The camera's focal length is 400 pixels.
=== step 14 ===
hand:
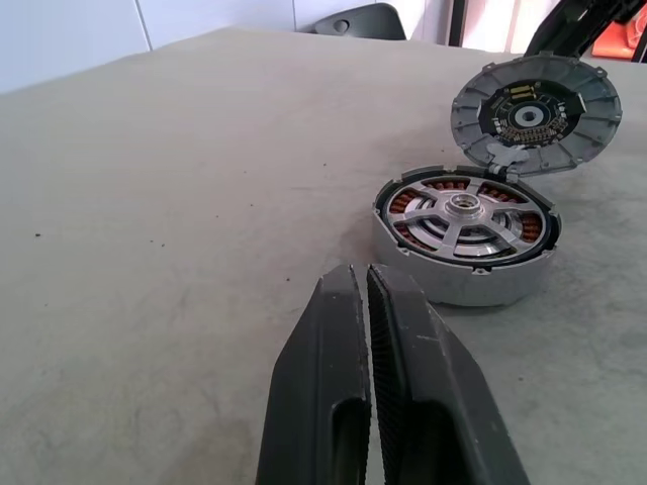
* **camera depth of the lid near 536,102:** 236 millimeters
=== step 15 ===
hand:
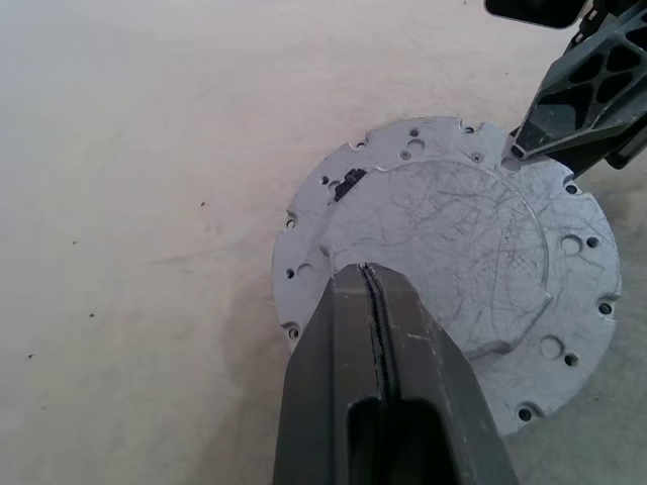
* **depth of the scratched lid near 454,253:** 108 millimeters
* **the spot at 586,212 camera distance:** 106 millimeters
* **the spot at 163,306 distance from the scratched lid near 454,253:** 108 millimeters
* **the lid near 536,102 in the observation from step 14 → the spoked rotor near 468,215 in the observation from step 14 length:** 92 millimeters
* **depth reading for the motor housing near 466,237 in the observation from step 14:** 197 millimeters
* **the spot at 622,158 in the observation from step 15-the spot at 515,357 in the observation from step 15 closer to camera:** the spot at 515,357 in the observation from step 15
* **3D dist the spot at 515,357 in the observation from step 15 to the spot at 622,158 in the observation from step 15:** 85 millimeters
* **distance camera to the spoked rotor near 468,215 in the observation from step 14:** 206 millimeters
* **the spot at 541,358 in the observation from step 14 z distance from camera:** 167 millimeters
